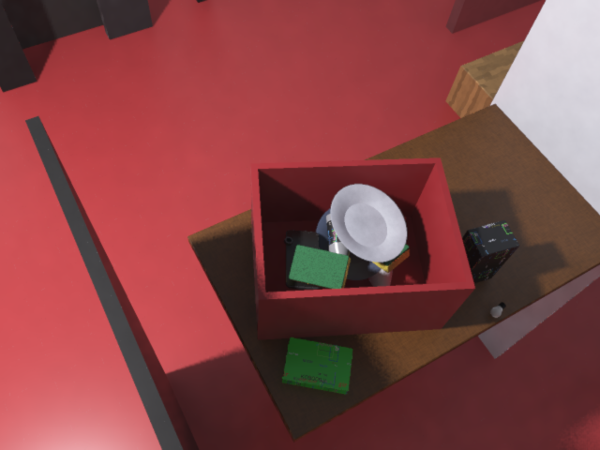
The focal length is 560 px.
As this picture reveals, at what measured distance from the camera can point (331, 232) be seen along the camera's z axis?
1170 millimetres

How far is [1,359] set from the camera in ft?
6.56

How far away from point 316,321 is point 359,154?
1.58m

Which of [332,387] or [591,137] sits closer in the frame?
[332,387]

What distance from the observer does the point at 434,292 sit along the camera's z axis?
104.0 cm

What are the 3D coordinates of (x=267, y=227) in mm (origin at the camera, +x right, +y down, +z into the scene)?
(-77, 6, 1322)

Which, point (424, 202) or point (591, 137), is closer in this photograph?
point (424, 202)

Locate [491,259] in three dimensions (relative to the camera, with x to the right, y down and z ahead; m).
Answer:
(0.401, 0.072, 1.177)

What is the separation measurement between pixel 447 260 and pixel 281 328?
36.3cm

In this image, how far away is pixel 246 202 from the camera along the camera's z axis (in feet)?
7.91

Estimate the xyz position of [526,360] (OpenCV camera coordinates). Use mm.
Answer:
(862, 516, 2144)

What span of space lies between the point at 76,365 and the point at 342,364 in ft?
4.15

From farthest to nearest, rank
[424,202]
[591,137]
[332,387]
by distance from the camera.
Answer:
1. [591,137]
2. [424,202]
3. [332,387]

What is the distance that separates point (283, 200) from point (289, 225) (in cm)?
9.7

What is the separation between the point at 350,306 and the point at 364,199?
0.25 meters

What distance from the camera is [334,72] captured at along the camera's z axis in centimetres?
283.9

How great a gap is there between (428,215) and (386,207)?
0.338 feet

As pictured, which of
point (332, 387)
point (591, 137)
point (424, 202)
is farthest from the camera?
point (591, 137)

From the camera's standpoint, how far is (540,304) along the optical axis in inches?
69.44

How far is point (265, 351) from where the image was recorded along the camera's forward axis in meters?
1.17

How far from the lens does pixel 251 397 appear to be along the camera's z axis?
2.00 m

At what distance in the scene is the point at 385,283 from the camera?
1.22 meters
